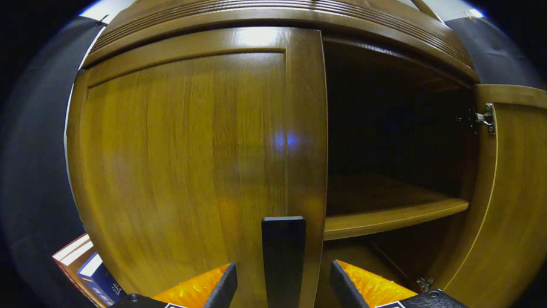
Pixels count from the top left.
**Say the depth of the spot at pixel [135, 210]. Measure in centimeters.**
14 centimeters

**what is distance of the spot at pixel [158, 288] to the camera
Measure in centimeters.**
15 centimeters

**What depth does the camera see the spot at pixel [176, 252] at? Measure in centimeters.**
15 centimeters

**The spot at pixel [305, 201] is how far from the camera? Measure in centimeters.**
14 centimeters

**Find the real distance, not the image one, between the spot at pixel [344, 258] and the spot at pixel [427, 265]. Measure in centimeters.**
24 centimeters

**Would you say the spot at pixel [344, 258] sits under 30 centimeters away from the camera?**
no

